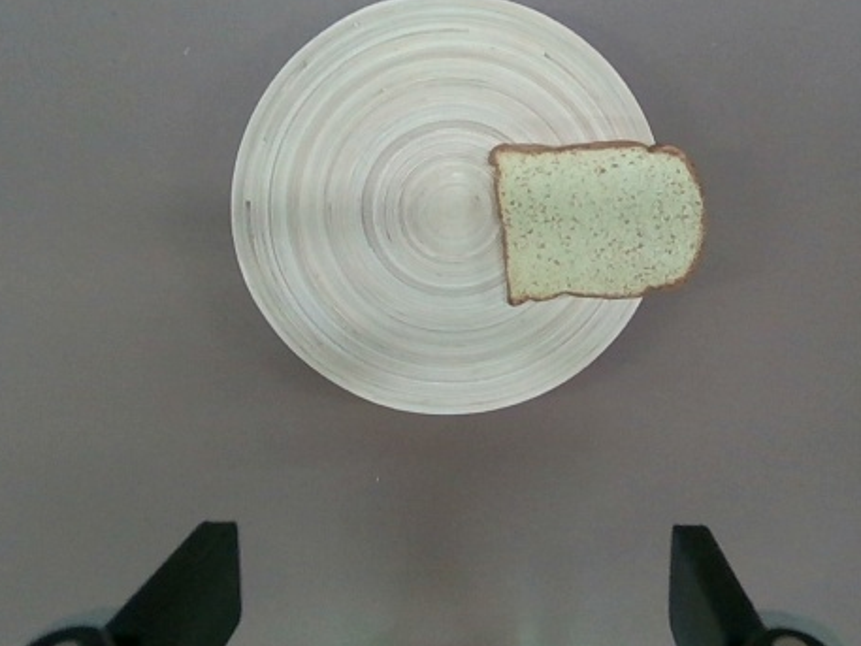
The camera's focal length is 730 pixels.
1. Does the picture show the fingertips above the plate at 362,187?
No.
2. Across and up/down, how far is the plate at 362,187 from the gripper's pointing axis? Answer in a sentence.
To line the gripper up with the plate at 362,187 in its own frame, it should move 9.2cm left and 8.4cm up.
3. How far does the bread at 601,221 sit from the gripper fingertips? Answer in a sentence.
From the fingertips, the distance to the bread at 601,221 comes to 36.0cm.
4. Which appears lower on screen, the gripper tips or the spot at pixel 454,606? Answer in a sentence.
The spot at pixel 454,606 is lower in the image.
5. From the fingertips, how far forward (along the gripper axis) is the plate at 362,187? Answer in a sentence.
For the fingertips to be even with the plate at 362,187, the arm must advance 36.6cm.
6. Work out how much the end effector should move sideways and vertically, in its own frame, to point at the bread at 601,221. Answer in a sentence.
To center the bread at 601,221 on the tool axis, the gripper moves 7.6cm right and 6.1cm up.
